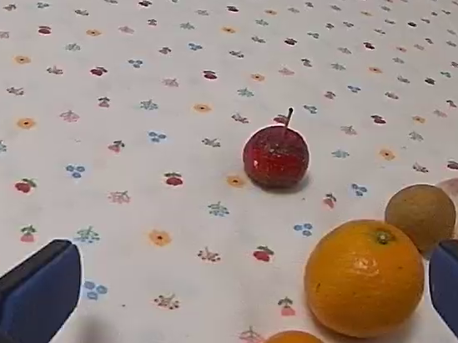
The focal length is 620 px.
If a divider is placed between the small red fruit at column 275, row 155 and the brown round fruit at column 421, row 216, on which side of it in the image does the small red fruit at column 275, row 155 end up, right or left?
Left
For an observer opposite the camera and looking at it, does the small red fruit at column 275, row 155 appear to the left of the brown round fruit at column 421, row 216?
No
